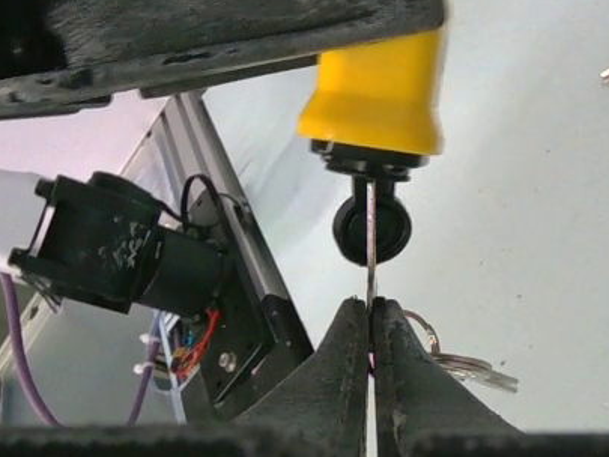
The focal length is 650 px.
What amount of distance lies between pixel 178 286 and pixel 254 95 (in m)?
0.21

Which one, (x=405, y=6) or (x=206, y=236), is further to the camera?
(x=206, y=236)

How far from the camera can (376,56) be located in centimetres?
11.7

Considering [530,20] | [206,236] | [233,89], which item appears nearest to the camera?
[530,20]

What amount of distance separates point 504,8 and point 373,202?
0.31 metres

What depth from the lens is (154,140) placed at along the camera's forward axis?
2.478 ft

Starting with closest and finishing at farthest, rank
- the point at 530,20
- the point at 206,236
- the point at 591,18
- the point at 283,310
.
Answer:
the point at 591,18 → the point at 530,20 → the point at 283,310 → the point at 206,236

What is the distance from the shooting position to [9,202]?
1.410 ft

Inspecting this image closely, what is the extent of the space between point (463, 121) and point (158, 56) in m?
0.30

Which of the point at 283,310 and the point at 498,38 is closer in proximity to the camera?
the point at 498,38

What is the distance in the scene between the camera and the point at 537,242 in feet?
1.03

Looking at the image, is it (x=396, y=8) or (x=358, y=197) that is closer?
(x=396, y=8)

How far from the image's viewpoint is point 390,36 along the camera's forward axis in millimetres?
113

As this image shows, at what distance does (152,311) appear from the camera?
24.15 inches

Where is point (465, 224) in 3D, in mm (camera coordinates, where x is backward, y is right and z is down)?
(-357, 91, -2)

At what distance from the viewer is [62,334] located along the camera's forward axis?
2.518 ft

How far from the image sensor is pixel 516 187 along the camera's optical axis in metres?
0.34

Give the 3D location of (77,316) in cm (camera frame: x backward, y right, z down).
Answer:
(-75.5, -25.2, 9.9)

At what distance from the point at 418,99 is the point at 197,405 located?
41.7 cm

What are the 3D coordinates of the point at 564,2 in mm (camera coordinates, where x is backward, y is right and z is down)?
(-354, 148, -129)

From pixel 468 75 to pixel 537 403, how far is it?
207mm

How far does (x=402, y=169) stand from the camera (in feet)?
0.42

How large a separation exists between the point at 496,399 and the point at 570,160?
12.5 cm
